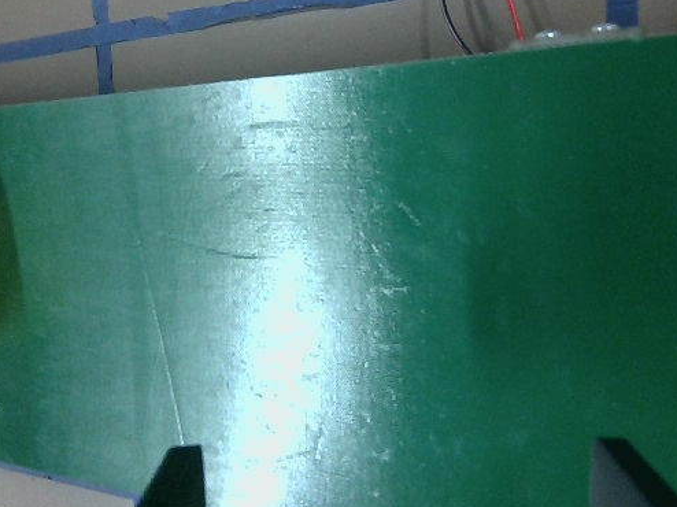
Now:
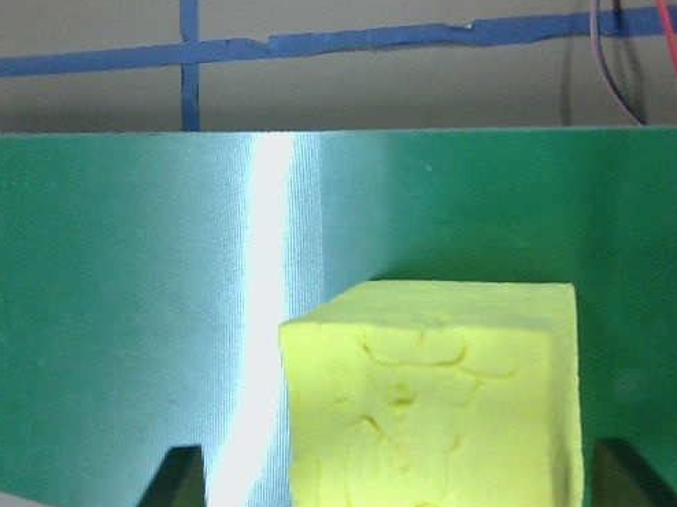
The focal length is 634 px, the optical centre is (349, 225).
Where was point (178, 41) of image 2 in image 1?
[92, 25]
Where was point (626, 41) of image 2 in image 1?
out of view
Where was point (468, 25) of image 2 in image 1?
out of view
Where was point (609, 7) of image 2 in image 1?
out of view
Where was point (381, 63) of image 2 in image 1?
[265, 31]
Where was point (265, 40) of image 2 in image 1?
[165, 17]
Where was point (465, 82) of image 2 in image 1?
[338, 43]
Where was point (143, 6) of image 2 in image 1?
out of view
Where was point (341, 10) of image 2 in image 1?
out of view
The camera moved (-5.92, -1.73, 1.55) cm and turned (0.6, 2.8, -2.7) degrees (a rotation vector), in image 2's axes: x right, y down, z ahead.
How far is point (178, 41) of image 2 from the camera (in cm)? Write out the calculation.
In image 1: (92, 25)
Lens distortion: small
With the camera's turn undone = (92, 25) rotated by (-0.6, -2.8, 2.7) degrees = (66, 15)
Parallax in x = 66 - 178 = -112 px
Pixels from centre = 66 - 349 = -283 px
Depth = (focal length * move right - pixels from centre * move ahead) / parallax = (634 * (-5.92) - (-283) * 1.55) / (-112) = (-3753.28 - (-438.65)) / (-112) = -3314.63 / (-112) = 29.6 cm
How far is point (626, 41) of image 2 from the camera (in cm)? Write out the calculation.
In image 1: out of view, so can't triangulate
Estimated depth ≈ 22.6 cm
